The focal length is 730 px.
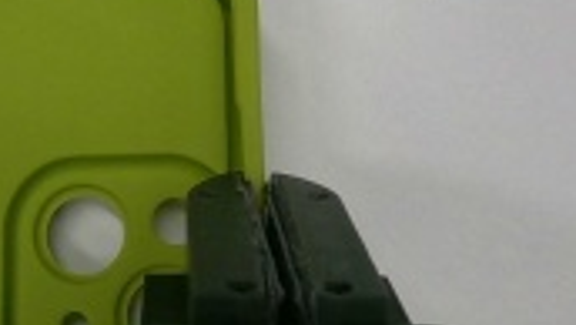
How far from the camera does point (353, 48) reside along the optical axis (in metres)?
0.128

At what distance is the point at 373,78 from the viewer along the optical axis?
12.7cm

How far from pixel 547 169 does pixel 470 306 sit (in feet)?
0.087

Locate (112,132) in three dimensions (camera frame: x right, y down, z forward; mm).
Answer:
(-24, -4, 98)

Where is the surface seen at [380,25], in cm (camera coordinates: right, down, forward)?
(1.5, -2.3, 12.9)

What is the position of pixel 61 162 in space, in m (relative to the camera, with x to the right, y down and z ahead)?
(-0.031, 0.000, 0.098)

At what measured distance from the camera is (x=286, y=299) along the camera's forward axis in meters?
0.077

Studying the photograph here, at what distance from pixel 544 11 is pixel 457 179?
0.033 m

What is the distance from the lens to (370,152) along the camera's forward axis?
0.124 m

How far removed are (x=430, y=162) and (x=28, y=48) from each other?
0.220 ft

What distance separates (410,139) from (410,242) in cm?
1.7

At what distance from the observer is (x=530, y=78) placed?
0.129 meters

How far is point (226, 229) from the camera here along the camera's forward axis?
82mm

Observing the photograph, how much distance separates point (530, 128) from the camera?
0.128 meters

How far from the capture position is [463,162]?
0.412 ft

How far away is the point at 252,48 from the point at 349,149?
33 mm

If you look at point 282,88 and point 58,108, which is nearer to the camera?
point 58,108

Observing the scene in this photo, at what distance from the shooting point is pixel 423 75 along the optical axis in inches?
5.03
